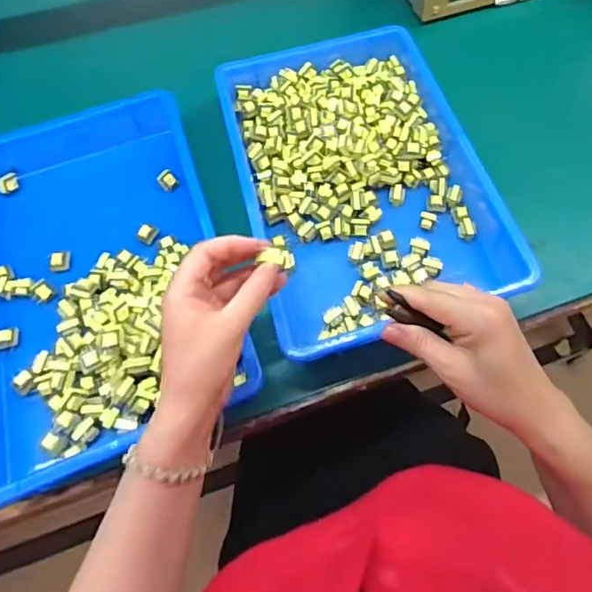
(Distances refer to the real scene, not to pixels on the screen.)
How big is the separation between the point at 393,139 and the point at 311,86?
0.130 meters

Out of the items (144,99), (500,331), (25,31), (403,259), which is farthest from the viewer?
(25,31)

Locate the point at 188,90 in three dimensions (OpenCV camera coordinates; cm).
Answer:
(-17.8, -34.5, 83.1)

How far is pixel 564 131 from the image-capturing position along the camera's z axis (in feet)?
2.251

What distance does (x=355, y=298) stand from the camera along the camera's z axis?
0.515 m

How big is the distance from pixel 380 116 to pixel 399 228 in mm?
128

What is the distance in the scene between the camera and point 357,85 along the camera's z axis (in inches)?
23.09

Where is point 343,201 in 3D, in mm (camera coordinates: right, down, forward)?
(53, -106, 554)

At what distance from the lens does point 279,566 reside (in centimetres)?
33.2

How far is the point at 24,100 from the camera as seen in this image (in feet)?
2.439

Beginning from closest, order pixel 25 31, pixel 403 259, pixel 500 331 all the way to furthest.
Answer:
pixel 500 331, pixel 403 259, pixel 25 31

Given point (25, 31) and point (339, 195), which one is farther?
point (25, 31)

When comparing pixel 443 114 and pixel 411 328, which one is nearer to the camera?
pixel 411 328

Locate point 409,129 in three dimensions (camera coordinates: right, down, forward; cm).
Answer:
(12.8, -18.9, 55.4)

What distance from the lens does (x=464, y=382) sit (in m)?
0.358

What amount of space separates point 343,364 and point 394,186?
194 millimetres

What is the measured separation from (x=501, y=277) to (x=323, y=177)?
0.694 feet

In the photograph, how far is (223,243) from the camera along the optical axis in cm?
40.6

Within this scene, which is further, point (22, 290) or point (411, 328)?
point (22, 290)

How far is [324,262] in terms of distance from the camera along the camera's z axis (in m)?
0.553

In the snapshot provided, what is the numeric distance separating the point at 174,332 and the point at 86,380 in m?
0.173

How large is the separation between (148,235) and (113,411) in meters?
0.174

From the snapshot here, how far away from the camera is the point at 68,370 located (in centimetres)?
52.1
